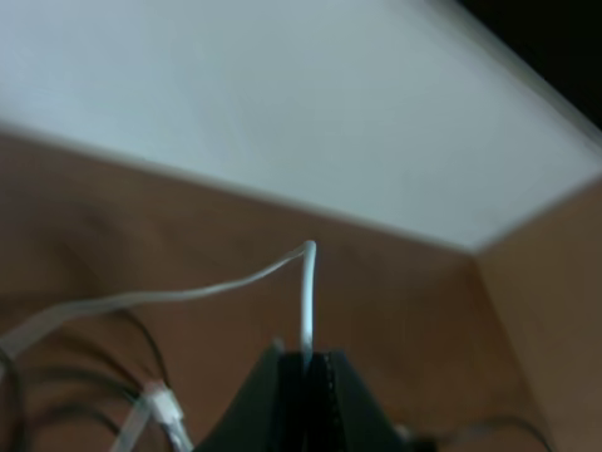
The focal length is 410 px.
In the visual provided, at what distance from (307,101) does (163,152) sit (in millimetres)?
212

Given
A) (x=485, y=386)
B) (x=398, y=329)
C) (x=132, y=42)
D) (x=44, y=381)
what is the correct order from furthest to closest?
(x=485, y=386)
(x=398, y=329)
(x=132, y=42)
(x=44, y=381)

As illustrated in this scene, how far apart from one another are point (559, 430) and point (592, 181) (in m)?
0.516

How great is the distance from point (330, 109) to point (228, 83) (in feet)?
0.487

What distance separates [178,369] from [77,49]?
0.356 meters

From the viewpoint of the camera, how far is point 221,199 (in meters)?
0.626

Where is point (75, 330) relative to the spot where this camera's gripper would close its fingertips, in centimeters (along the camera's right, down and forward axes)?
(-22.7, 7.2, 31.4)

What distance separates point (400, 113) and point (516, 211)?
0.508m

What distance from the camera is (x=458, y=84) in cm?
58.1

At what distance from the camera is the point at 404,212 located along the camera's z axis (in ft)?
2.769

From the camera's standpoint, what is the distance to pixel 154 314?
467 mm

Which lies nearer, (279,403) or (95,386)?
(279,403)

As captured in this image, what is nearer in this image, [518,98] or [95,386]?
[95,386]

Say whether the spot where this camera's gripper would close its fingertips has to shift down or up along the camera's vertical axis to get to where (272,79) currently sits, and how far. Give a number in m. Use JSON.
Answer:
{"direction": "up", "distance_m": 0.216}

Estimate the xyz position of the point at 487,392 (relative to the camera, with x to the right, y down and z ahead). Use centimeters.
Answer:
(35.4, 31.5, 76.3)

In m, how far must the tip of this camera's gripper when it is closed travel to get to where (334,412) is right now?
0.027

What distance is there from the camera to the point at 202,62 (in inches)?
18.37

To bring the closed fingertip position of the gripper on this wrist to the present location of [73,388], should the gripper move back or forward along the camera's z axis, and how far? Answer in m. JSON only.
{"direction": "forward", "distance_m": 0.287}

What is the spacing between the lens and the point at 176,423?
1.369ft

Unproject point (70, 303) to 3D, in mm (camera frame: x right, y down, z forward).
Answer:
(-237, 79, 420)

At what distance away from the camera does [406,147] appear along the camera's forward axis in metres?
0.671

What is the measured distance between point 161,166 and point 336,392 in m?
0.567

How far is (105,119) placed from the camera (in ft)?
1.644

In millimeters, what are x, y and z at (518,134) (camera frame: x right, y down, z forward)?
(381, -159, 704)

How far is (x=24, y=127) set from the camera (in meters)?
0.484

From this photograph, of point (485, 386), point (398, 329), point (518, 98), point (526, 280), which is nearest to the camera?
point (518, 98)

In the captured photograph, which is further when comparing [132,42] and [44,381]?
[132,42]
